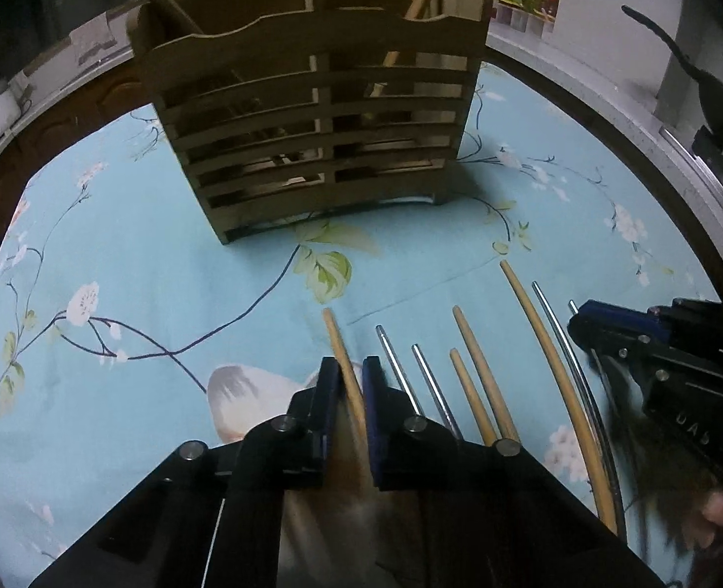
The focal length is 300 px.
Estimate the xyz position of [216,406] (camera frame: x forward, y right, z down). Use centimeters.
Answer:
(11.5, -6.3, 4.9)

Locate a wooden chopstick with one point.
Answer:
[335,331]

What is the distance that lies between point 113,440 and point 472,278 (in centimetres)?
20.4

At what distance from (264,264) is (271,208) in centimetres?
3.1

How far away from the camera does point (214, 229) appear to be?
15.2cm

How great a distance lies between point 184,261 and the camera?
154mm

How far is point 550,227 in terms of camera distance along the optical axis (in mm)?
178

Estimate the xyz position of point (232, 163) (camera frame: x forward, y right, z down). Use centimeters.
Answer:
(12.2, -5.9, -6.0)

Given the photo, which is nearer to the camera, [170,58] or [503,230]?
[170,58]

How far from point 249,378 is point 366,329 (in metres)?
0.057

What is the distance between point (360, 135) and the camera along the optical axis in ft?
0.424

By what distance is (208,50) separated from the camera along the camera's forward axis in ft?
0.240

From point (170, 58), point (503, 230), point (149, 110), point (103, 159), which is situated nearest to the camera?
point (170, 58)

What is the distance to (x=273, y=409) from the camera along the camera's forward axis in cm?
11.7

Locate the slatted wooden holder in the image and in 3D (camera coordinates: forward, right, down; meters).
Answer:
(312,128), at (0.121, -0.021, -0.074)

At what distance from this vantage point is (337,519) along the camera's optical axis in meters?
0.095

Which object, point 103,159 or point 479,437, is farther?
point 103,159

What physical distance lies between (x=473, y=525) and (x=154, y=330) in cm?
15.8

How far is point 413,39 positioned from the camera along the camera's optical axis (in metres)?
0.090
